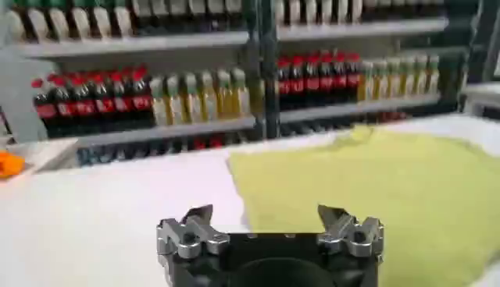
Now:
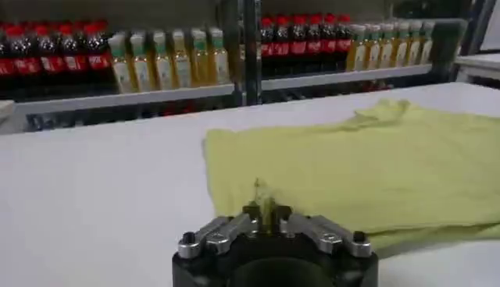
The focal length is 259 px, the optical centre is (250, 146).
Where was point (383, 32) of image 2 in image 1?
[390, 67]
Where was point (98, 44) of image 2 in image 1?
[141, 87]
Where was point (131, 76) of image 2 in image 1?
[167, 113]
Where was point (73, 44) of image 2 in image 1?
[121, 88]
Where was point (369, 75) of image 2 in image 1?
[379, 106]
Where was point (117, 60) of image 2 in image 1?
[156, 100]
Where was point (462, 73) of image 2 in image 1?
[468, 103]
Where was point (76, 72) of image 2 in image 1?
[124, 111]
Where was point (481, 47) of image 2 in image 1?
[495, 73]
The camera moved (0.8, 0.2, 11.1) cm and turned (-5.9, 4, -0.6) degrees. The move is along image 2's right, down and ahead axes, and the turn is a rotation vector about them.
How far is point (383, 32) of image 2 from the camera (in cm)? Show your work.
In image 1: (390, 67)
Lens distortion: small
With the camera's turn undone = (390, 67) rotated by (5.9, -4, 0.6) degrees = (373, 42)
Parallax in x = 373 - 383 = -10 px
Pixels from centre = 373 - 250 = 123 px
Depth = (focal length * move right - pixels from centre * move ahead) / parallax = (259 * 0.8 - 123 * 11.1) / (-10) = (207.2 - 1365.3) / (-10) = -1158.1 / (-10) = 115.8 cm
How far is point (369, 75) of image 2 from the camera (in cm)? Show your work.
In image 1: (379, 106)
Lens distortion: small
With the camera's turn undone = (379, 106) rotated by (5.9, -4, 0.6) degrees = (360, 81)
Parallax in x = 360 - 369 = -9 px, too small to triangulate
Depth ≈ 117.9 cm
